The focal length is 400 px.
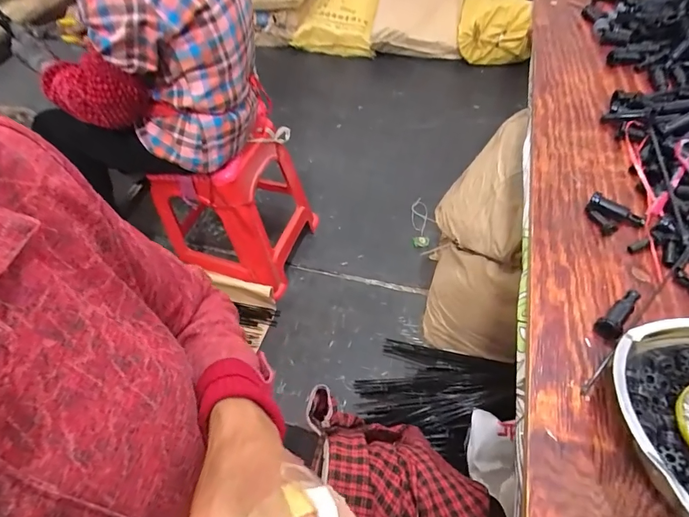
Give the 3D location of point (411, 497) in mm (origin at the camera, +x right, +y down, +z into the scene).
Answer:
(86, 309, 520)

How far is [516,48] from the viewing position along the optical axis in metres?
2.29

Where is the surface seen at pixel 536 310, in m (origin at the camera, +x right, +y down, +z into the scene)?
(0.212, 0.057, 0.443)

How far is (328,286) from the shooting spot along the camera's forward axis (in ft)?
4.68

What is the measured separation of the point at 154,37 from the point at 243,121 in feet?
0.89

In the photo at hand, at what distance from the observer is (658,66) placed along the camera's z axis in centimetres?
72.1

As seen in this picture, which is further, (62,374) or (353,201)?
(353,201)

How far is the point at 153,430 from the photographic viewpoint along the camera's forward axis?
211 mm

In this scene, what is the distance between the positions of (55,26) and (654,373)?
1338 millimetres

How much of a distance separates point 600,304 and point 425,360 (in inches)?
31.12

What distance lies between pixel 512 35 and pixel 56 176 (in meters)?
2.67

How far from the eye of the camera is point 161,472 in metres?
0.21

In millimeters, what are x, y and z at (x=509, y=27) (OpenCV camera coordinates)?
(973, -1365, 2372)

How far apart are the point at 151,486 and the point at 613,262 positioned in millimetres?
515

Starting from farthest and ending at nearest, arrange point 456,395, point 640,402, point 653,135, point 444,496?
point 456,395 → point 653,135 → point 444,496 → point 640,402

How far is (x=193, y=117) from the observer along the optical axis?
35.05 inches

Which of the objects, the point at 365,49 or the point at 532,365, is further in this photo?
the point at 365,49

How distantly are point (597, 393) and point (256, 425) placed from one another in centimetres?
33.9

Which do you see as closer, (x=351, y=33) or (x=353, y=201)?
(x=353, y=201)

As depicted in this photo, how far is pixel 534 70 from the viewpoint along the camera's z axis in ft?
2.60

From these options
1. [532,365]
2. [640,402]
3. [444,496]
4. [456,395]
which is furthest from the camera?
[456,395]

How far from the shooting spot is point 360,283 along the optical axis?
1413mm

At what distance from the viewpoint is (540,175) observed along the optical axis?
575 millimetres
